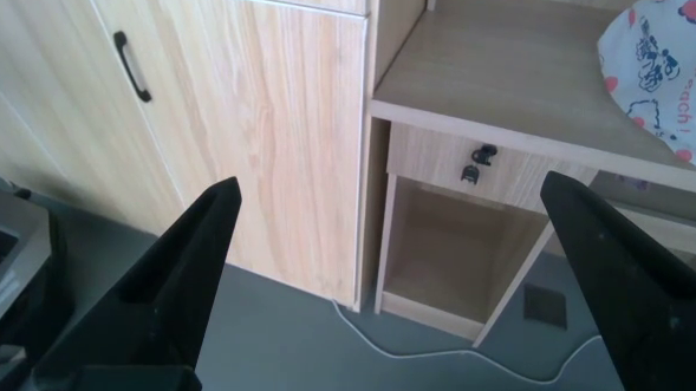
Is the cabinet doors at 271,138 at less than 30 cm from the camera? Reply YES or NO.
NO
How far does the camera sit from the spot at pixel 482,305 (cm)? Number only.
96.0
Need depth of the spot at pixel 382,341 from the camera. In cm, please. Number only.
102.0
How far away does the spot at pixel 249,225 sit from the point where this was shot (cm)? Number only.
89.6
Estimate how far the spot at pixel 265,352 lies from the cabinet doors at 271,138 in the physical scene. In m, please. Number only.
0.608
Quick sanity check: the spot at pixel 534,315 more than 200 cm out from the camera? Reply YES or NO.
NO
